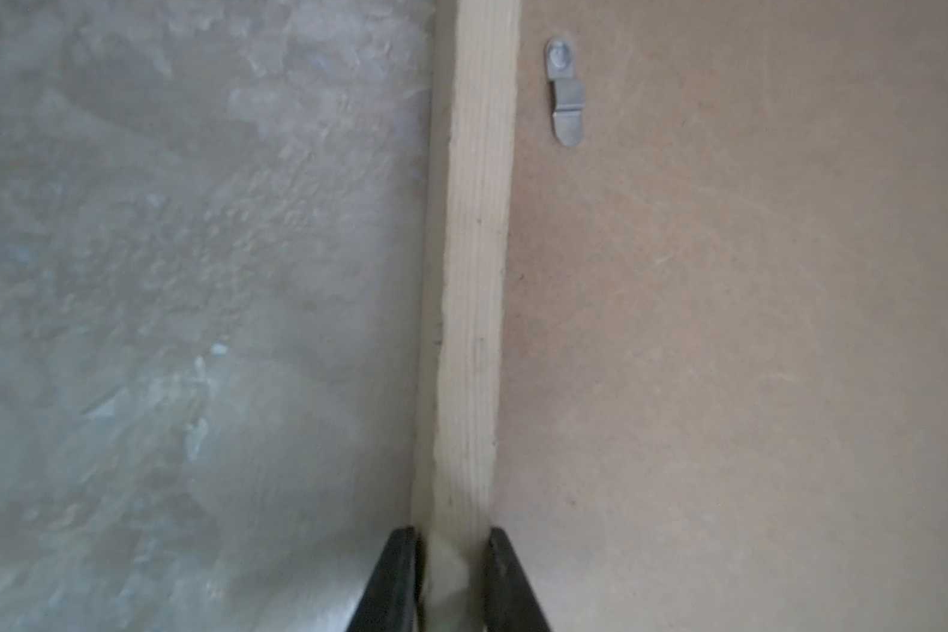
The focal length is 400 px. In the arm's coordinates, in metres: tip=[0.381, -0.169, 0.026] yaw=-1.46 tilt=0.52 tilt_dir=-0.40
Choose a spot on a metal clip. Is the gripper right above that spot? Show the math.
Metal clip: pixel (560, 52)
Going straight down, the gripper lands at: (444, 554)
Offset right in the picture ≈ 0.031 m
Offset up in the picture ≈ 0.115 m
Picture right, in the arm's axes = (cos(yaw), sin(yaw)) = (cos(-1.46), sin(-1.46)) = (0.111, -0.994)
Picture up, in the arm's axes = (-sin(yaw), cos(yaw)) = (0.994, 0.111)
Move = offset right × picture right + offset up × picture up = 0.031 × (0.111, -0.994) + 0.115 × (0.994, 0.111) = (0.118, -0.018) m
Goal = tip + move = (0.381, -0.169) + (0.118, -0.018) = (0.499, -0.187) m
Length of the move = √(0.118² + (-0.018)²) = 0.119 m
Lined up (within 0.02 m)? 0.119 ≥ 0.02, so no
